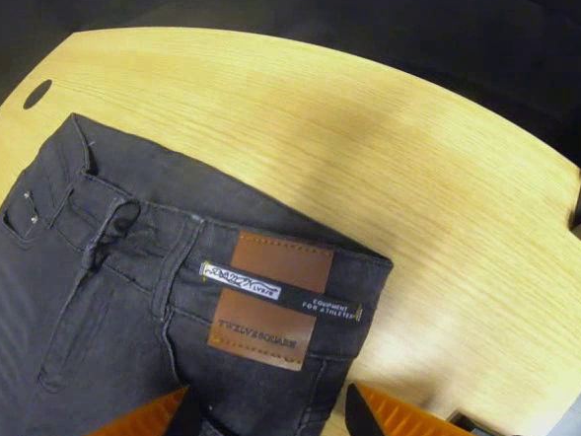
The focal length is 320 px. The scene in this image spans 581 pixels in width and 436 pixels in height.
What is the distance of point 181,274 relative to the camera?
0.170 meters

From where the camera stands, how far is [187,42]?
26.9cm

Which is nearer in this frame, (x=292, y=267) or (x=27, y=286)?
(x=292, y=267)

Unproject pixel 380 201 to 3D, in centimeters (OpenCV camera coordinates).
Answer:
(5.3, -1.2, 18.1)

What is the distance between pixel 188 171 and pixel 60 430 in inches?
9.97

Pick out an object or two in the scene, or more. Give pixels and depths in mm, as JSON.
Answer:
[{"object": "waist", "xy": [223, 244], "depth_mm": 173}]

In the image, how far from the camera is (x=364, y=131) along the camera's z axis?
0.200 meters

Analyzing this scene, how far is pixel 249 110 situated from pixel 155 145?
76 millimetres

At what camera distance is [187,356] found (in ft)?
0.508

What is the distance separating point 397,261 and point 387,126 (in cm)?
10.3

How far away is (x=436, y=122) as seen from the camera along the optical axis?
0.198 m

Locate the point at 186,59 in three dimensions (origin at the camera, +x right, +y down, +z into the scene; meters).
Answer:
(-0.093, -0.178, 0.256)

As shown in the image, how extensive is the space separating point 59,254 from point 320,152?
0.684 ft

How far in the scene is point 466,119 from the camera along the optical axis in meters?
0.197

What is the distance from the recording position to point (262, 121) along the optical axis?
0.695 ft

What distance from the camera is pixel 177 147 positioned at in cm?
21.5

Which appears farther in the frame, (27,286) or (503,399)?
(27,286)
